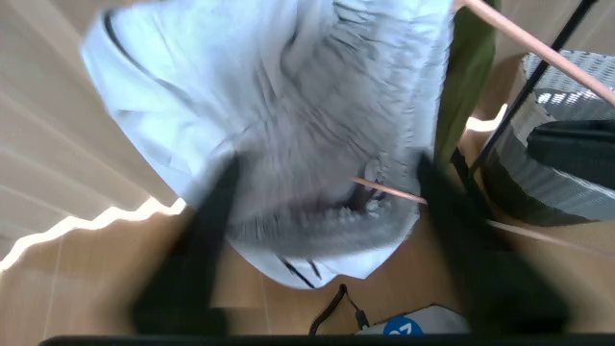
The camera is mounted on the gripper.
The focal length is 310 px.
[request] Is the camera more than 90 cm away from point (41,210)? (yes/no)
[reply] Yes.
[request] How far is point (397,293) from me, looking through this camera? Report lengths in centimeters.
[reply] 109.4 cm.
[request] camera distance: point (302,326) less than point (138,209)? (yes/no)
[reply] Yes.
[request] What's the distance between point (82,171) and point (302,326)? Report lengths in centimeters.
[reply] 88.6 cm.
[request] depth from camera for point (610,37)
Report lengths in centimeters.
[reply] 87.8 cm.
